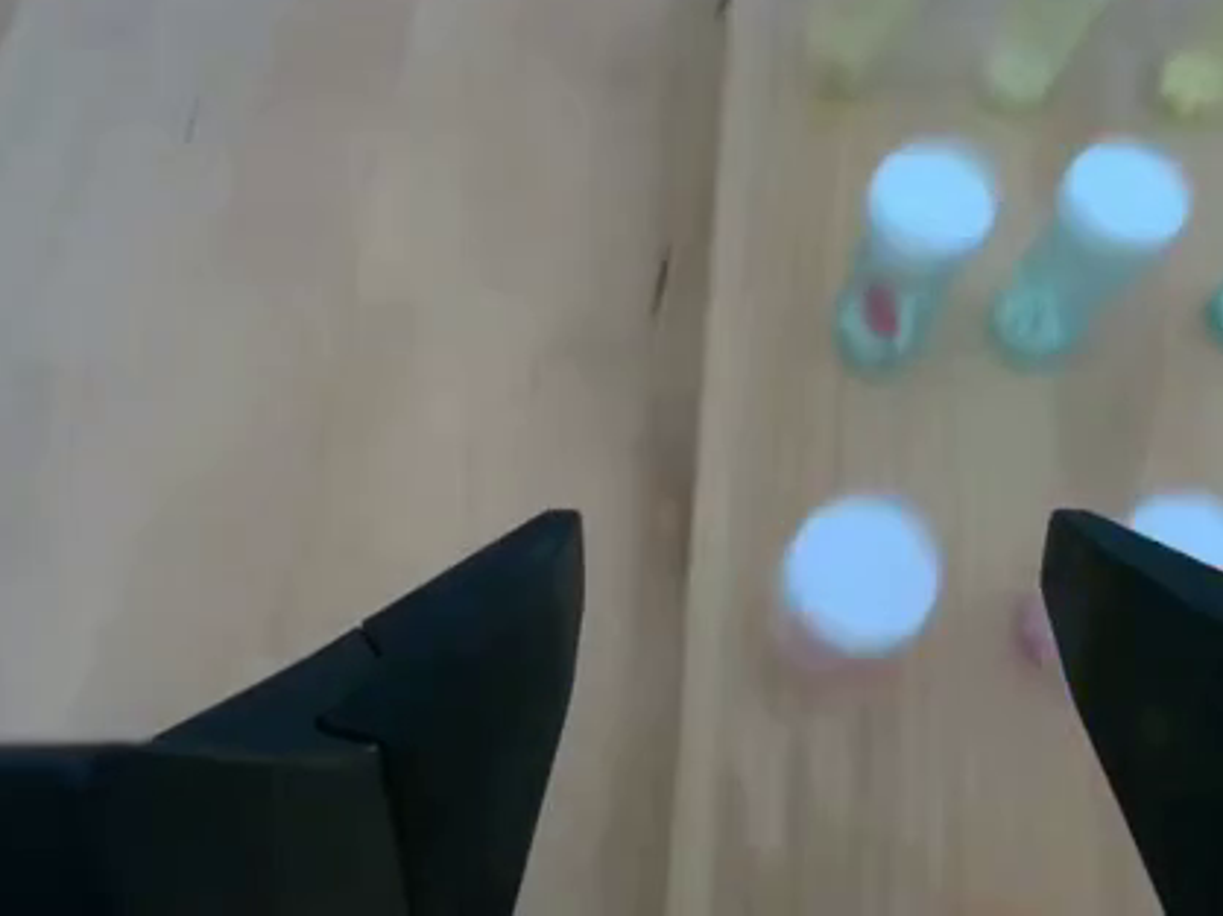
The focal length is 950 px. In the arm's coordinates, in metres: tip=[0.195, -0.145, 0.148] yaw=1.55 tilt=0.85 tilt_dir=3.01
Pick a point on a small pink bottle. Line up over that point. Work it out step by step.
Small pink bottle: at (861, 575)
Spot straight below the gripper: (706, 728)
Gap right in the image ~ 0.021 m
Gap up in the image ~ 0.015 m
Image right, in the arm's axes = (cos(yaw), sin(yaw)) = (cos(1.55), sin(1.55)) = (0.021, 1.000)
Image up, in the arm's axes = (-sin(yaw), cos(yaw)) = (-1.000, 0.021)
Move = gap right * image right + gap up * image up = 0.021 * (0.021, 1.000) + 0.015 * (-1.000, 0.021) = (-0.015, 0.021) m
Goal = tip + move = (0.195, -0.145) + (-0.015, 0.021) = (0.180, -0.124) m
Distance to move = sqrt((-0.015)**2 + 0.021**2) = 0.026 m
Lined up already (within 0.02 m)? 0.026 >= 0.02, so no
